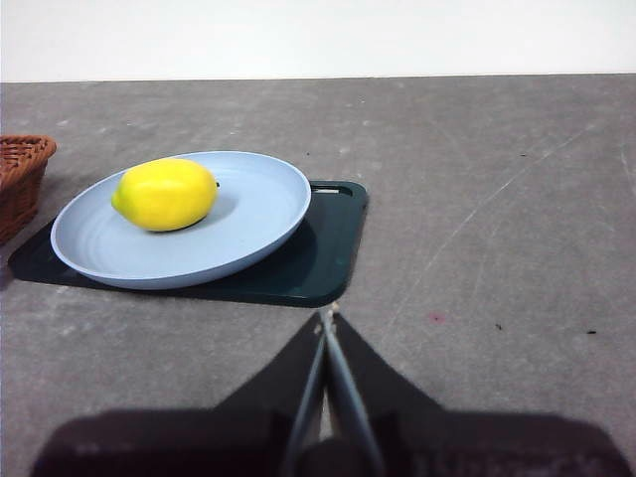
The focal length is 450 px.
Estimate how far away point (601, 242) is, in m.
0.334
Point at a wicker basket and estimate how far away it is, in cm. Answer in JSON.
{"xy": [21, 211], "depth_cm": 38.7}
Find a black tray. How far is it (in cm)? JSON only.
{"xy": [308, 272], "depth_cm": 31.8}
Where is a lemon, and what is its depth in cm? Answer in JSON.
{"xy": [162, 194], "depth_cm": 33.4}
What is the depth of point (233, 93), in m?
0.688
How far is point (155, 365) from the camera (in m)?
0.267
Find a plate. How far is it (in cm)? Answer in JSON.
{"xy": [261, 204], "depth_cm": 38.7}
